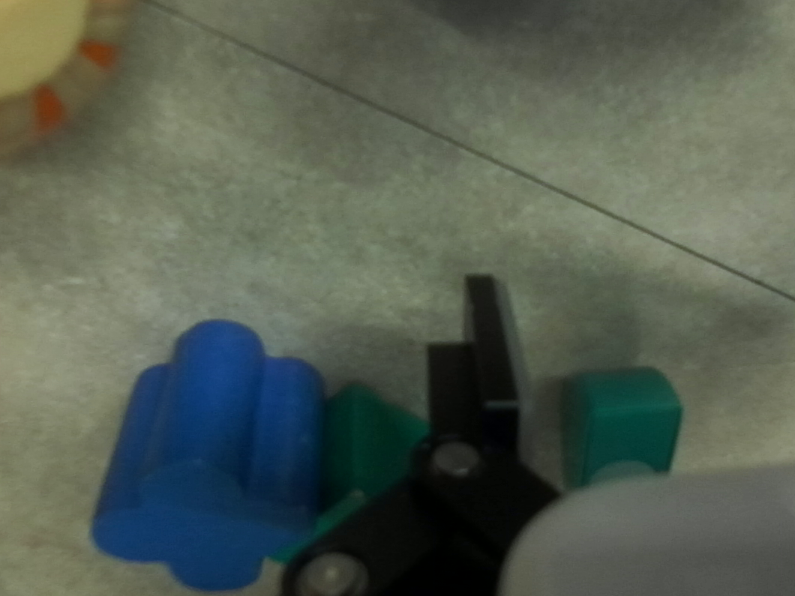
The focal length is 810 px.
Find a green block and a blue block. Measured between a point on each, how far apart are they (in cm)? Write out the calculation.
Green block: pixel (620, 404), depth ≈ 17.4 cm
Blue block: pixel (211, 483), depth ≈ 15.8 cm
Offset in the image plane ≈ 8.5 cm
Depth offset = 17.4 − 15.8 = 1.6 cm
Distance = √(offset in the image plane² + depth offset²) = √(8.5² + 1.6²) = 8.6 cm
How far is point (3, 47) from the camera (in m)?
0.105
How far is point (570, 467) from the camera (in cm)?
20.0
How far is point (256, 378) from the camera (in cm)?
17.8
